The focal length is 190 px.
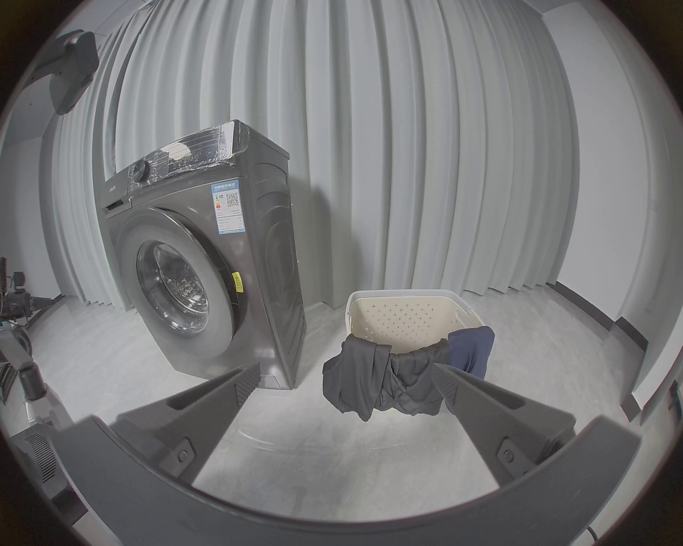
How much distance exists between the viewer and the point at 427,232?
0.981 m

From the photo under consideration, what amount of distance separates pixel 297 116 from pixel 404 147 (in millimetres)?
534

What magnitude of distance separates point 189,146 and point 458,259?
129.9 centimetres

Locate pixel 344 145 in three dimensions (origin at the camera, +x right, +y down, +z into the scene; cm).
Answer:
(1.1, -60.8, 77.9)

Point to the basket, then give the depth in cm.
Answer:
(409,312), 63.8 cm

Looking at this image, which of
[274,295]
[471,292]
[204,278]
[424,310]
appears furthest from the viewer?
[471,292]

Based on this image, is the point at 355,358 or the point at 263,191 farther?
the point at 263,191

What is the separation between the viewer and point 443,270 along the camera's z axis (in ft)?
3.516

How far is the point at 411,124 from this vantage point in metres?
0.701

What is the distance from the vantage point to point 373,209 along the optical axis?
882 mm

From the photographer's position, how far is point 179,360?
56.5cm

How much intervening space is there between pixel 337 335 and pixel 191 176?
0.860 m

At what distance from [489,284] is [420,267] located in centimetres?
66.8

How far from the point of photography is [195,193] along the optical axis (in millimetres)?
321

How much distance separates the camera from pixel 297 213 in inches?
34.54

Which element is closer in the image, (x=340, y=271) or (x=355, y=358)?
(x=355, y=358)

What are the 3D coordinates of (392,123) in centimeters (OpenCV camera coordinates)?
(24.7, -73.6, 74.3)

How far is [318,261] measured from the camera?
104.4cm
